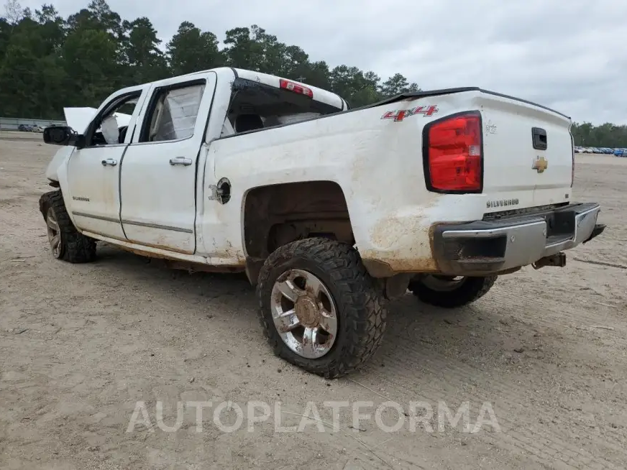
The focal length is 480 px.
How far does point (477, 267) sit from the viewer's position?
229 cm

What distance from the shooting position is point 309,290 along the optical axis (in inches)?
114

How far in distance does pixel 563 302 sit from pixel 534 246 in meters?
2.23

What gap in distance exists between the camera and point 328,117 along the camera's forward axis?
2.77 meters

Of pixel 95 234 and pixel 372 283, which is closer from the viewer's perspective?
pixel 372 283

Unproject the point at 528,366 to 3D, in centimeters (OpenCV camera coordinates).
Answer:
(140, 86, 310)

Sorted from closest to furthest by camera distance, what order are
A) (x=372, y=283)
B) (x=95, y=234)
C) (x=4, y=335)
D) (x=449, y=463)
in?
(x=449, y=463)
(x=372, y=283)
(x=4, y=335)
(x=95, y=234)

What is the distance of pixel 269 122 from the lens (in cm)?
432

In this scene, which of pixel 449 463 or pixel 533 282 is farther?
pixel 533 282

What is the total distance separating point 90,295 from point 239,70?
2.41 metres

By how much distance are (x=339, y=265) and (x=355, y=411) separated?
0.80m

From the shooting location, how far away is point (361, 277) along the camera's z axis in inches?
106

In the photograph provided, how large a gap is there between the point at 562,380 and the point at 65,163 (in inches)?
197

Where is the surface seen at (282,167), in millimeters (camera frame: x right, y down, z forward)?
(-190, -418, 2953)

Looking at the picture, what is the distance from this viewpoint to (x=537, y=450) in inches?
88.7

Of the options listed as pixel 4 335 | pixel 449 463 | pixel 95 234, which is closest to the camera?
pixel 449 463

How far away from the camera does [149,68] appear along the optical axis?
76.3m

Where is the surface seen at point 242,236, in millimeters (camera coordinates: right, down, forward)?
(-493, 8, 3311)

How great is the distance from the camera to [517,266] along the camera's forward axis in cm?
246

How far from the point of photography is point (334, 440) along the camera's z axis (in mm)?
2310

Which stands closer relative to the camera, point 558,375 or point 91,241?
point 558,375

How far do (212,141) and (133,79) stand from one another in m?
79.1

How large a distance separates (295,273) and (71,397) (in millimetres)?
1422
